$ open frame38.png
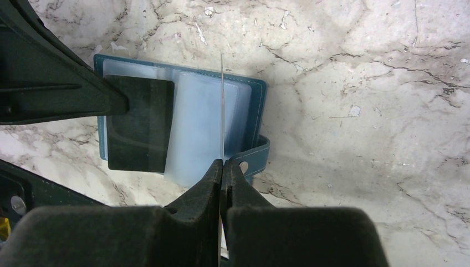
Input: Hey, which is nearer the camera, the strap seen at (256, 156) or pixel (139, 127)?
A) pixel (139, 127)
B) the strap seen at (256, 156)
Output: B
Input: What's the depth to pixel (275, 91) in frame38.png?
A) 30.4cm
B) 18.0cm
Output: B
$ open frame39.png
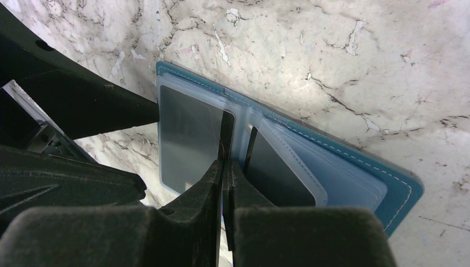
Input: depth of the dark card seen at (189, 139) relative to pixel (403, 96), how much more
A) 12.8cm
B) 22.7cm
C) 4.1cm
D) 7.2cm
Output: D
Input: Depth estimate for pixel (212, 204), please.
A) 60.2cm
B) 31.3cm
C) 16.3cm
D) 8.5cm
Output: D
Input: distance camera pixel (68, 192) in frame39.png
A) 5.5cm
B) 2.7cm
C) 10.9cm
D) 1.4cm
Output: C
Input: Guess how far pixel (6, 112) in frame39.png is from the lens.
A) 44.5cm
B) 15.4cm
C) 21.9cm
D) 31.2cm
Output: B
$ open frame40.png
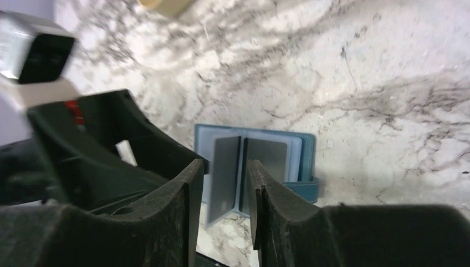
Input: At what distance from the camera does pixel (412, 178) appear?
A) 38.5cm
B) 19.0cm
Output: B
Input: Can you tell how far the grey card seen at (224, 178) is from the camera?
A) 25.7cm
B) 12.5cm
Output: A
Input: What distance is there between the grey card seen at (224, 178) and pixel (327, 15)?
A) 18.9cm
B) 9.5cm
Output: A
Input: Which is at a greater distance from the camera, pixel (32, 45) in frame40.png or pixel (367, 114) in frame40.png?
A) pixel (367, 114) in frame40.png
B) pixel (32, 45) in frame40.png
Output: A
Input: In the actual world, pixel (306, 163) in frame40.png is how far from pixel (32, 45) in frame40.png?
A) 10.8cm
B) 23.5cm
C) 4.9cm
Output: B
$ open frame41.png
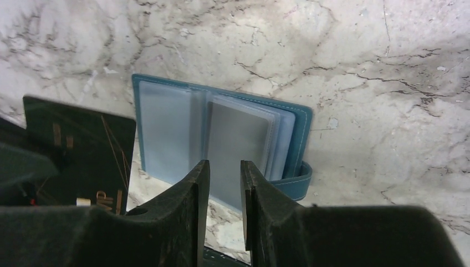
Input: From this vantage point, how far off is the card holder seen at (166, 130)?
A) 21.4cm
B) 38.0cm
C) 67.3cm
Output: A
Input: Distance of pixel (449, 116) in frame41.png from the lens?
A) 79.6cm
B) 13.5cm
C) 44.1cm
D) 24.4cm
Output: B
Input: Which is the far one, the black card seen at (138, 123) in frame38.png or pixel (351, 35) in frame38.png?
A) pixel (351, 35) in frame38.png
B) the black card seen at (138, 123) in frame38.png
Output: B
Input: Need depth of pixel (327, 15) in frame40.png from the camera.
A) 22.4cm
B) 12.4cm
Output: A
